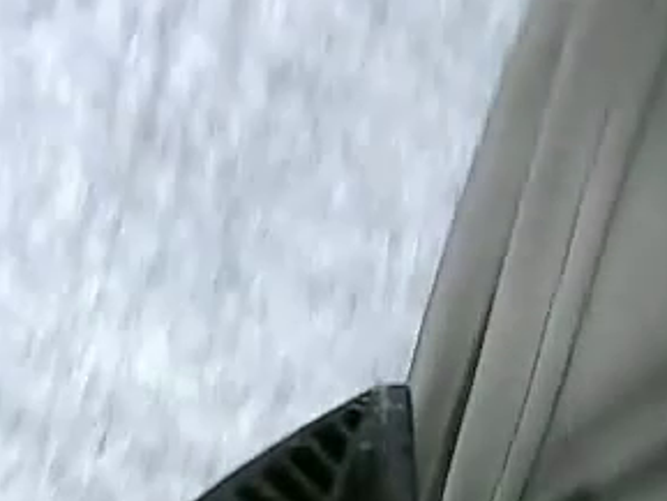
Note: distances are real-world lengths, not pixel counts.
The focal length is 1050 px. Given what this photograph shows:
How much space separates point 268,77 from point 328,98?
0.036 feet

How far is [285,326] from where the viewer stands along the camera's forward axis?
8.26 inches

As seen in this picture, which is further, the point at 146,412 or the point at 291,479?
the point at 146,412

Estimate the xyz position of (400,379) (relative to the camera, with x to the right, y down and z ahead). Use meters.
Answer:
(0.013, 0.026, 0.212)

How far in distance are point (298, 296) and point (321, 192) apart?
0.074ft

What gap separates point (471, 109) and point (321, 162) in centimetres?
2.9

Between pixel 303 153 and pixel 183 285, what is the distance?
37 mm

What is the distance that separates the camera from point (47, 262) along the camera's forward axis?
0.21m

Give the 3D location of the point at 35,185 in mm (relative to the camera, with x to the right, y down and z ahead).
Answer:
(-55, -12, 202)

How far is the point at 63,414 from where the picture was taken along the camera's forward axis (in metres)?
0.23

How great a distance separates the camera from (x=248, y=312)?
8.24 inches

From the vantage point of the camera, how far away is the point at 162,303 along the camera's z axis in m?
0.21

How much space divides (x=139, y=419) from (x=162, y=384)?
0.034 feet

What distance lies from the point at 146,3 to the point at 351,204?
0.164 ft

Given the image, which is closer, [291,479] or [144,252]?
[291,479]

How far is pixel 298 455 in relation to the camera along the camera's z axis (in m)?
0.12

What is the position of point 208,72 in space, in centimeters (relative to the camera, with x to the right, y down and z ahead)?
(-2.2, -3.1, 18.8)

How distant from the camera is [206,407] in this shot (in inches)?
8.68

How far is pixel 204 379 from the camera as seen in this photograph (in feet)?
0.71

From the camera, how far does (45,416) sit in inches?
8.90
